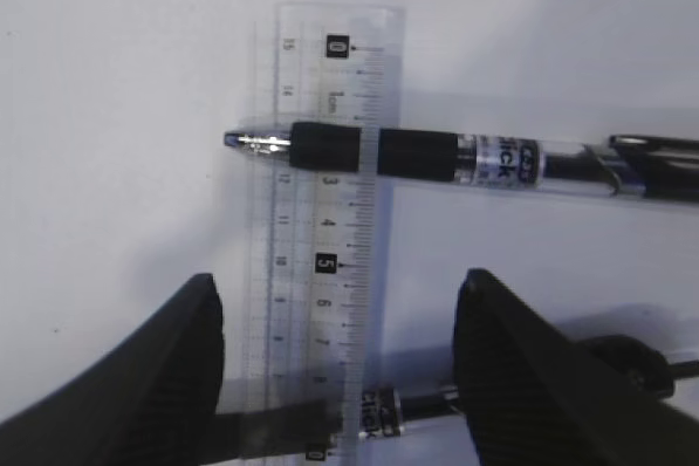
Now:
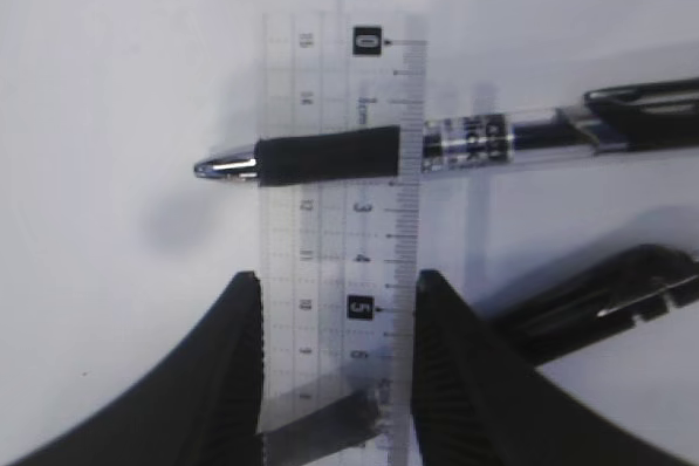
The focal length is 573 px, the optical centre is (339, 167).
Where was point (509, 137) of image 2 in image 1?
[540, 163]
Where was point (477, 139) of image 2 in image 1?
[510, 159]
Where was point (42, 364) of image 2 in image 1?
[7, 315]
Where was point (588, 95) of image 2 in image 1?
[613, 138]
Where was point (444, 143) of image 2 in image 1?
[479, 157]
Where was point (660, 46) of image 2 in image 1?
[684, 106]
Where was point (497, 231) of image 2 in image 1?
[503, 252]
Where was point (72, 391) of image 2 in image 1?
[33, 349]
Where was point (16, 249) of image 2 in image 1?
[9, 189]
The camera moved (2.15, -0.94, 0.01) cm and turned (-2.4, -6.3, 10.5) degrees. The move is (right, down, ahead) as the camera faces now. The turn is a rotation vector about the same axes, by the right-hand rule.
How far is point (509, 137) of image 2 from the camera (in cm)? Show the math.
In image 1: (540, 163)
Lens distortion: small
Without the rotation = (540, 163) rotated by (2.4, 6.3, -10.5) degrees = (608, 94)
Parallax in x = 608 - 509 = 99 px
Pixels from centre = 608 - 339 = 269 px
Depth = (focal length * move right - pixels from centre * move ahead) / parallax = (573 * 2.15 - 269 * 0.01) / 99 = (1231.95 - 2.69) / 99 = 1229.26 / 99 = 12.4 cm
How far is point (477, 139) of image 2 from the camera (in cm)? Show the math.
In image 1: (510, 159)
Lens distortion: small
Without the rotation = (510, 159) rotated by (2.4, 6.3, -10.5) degrees = (575, 96)
Parallax in x = 575 - 477 = 98 px
Pixels from centre = 575 - 339 = 236 px
Depth = (focal length * move right - pixels from centre * move ahead) / parallax = (573 * 2.15 - 236 * 0.01) / 98 = (1231.95 - 2.36) / 98 = 1229.59 / 98 = 12.5 cm
